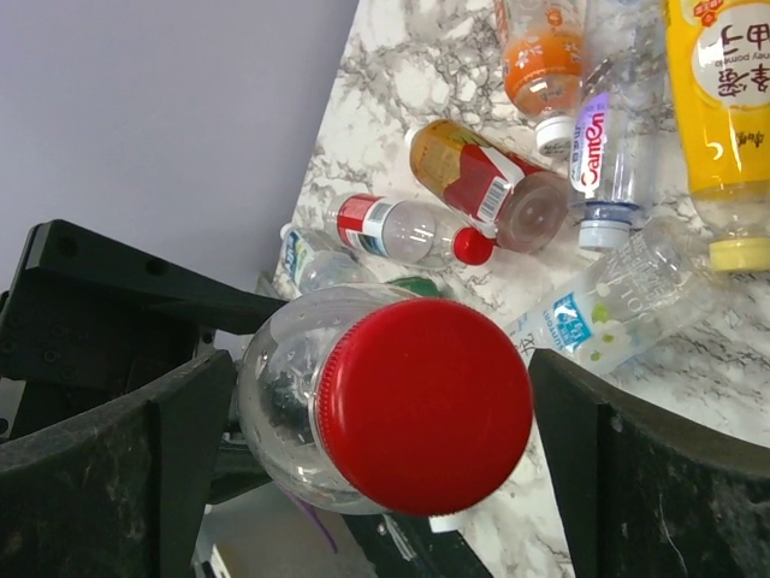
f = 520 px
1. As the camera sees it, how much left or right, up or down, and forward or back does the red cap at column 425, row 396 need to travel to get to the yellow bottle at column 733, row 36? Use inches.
right by 6.7 in, up by 5.8 in and forward by 7.5 in
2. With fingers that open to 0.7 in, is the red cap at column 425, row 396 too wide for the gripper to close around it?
yes
